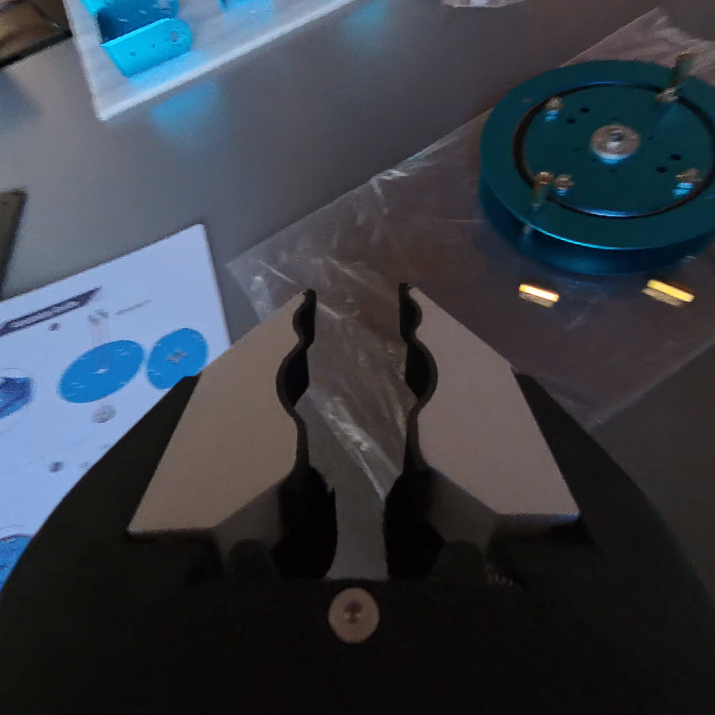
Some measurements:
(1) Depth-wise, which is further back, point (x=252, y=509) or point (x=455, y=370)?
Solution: point (x=455, y=370)
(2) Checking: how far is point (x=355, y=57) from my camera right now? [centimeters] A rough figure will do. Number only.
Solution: 28
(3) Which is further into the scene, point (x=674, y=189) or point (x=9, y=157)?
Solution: point (x=9, y=157)
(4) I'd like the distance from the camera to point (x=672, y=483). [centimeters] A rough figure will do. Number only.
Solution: 16
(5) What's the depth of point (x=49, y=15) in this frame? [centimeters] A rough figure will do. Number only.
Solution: 39
